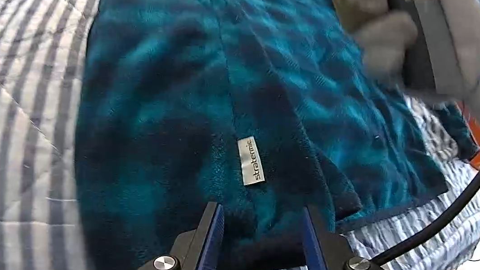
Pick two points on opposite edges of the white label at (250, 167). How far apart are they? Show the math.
Actual size ≈ 3.0 cm
Edge pixels: (243, 138), (255, 184)
Size in pixels = √((255 - 243)² + (184 - 138)²) = 48 px
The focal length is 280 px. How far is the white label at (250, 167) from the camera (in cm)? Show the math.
Depth = focal length × actual size / size in pixels = 280 × 3.0 / 48 = 17.5 cm
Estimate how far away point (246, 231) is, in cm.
14.8
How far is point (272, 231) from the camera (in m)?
0.15
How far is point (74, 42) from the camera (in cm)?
19.8
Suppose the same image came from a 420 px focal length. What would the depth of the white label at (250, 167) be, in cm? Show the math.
Depth = focal length × actual size / size in pixels = 420 × 3.0 / 48 = 26.2 cm
